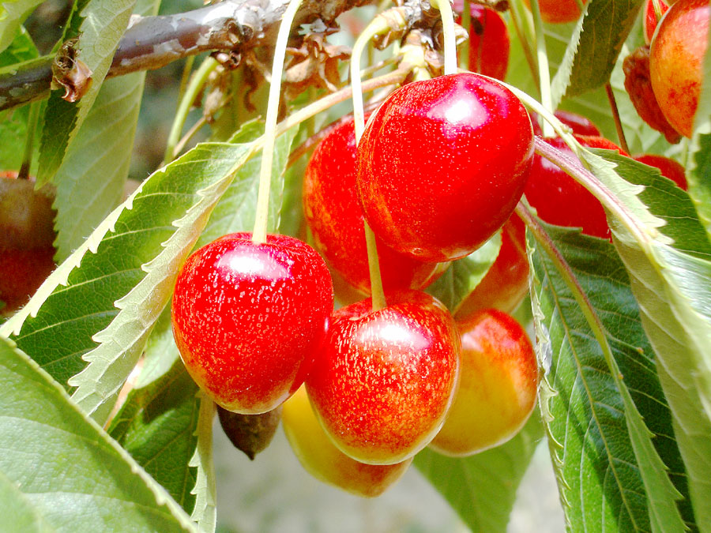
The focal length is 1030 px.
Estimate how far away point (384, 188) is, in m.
0.116
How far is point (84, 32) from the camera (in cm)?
12.8
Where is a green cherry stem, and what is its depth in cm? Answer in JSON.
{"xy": [360, 128], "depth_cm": 12.9}
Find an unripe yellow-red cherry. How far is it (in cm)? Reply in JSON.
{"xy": [490, 386], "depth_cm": 14.4}
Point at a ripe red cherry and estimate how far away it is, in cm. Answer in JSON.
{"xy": [443, 164], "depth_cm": 11.3}
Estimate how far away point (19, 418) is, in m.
0.105
